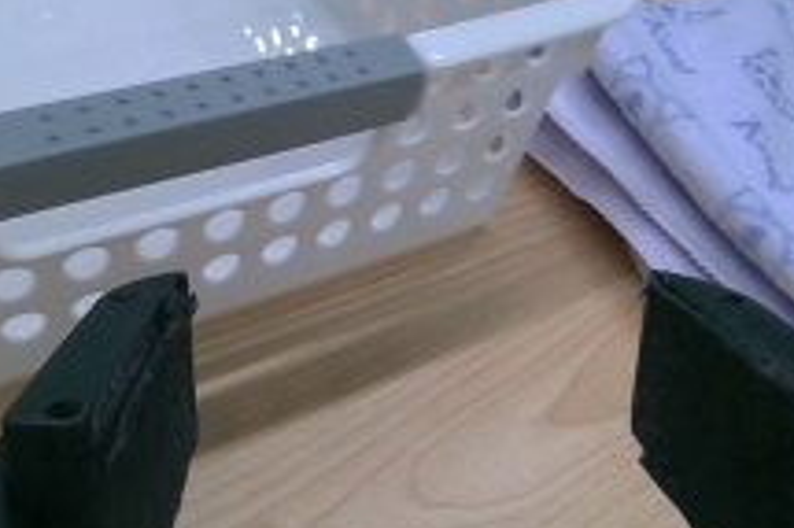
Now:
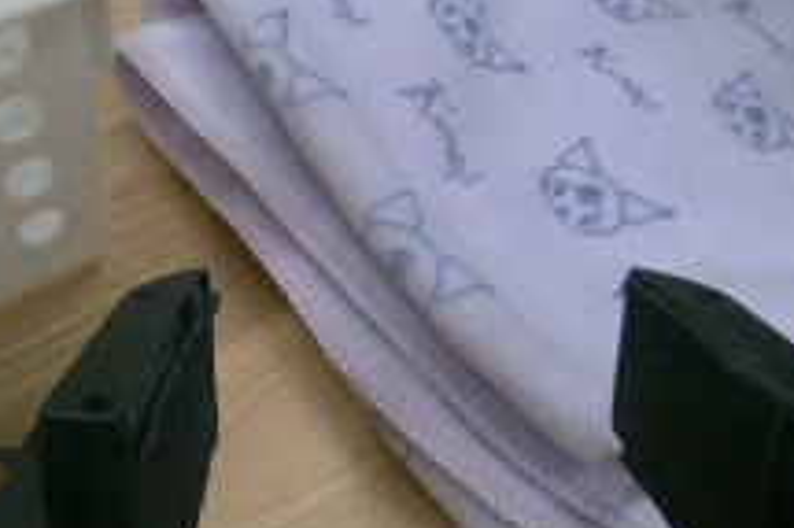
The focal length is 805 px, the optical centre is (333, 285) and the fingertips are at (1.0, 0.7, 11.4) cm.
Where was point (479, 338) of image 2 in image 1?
out of view
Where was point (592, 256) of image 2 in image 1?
out of view
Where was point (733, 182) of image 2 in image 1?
out of view
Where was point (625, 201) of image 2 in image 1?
out of view
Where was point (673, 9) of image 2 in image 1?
out of view
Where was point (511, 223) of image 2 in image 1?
out of view
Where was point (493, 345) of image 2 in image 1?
out of view
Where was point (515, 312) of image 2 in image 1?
out of view
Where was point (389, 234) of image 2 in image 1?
[744, 215]
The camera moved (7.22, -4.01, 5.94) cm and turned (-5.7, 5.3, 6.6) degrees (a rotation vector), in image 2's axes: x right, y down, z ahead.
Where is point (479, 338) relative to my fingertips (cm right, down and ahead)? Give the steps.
In image 1: out of view, so can't triangulate
Estimated depth ≈ 14.0 cm
Right of the camera = (x - centre x) · depth / focal length = (479 - 333) · 14.0 / 805 = 2.5 cm
Down from the camera = (y - centre y) · depth / focal length = (338 - 285) · 14.0 / 805 = 0.9 cm
Offset = (right, down, depth) - fingertips = (2.5, 0.9, 14.0) - (1.0, 0.7, 11.4) = (1.5, 0.2, 2.6) cm
Between the fingers? no
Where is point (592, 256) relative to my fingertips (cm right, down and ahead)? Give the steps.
In image 1: out of view, so can't triangulate
Estimated depth ≈ 17.0 cm
Right of the camera = (x - centre x) · depth / focal length = (592 - 333) · 17.0 / 805 = 5.5 cm
Down from the camera = (y - centre y) · depth / focal length = (256 - 285) · 17.0 / 805 = -0.6 cm
Offset = (right, down, depth) - fingertips = (5.5, -0.6, 17.0) - (1.0, 0.7, 11.4) = (4.5, -1.3, 5.6) cm
Between the fingers? no
